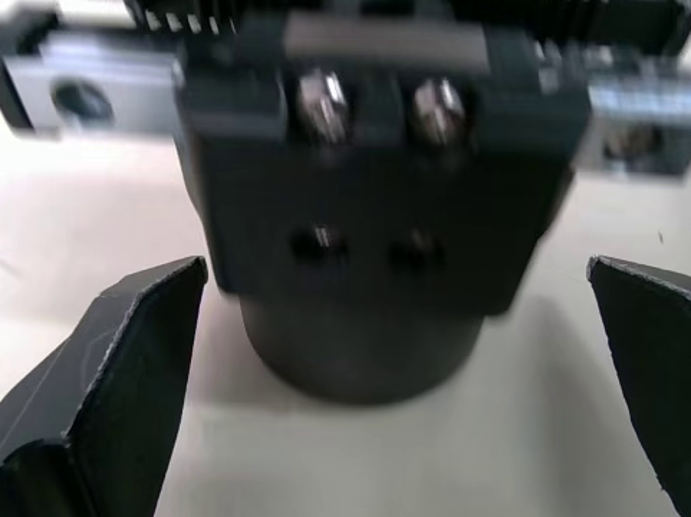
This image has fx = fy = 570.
Prompt: From where the camera stands, is the point at (223,220) or the point at (382,484) closer?
Response: point at (223,220)

Prompt: Quick one: depth of the point at (458,506)? Measure in centimetres. Just the number.
Response: 8.6

Prompt: I want to know how far the point at (385,352) is from the camera. Measure in centimetres. Just the number.
Response: 8.6

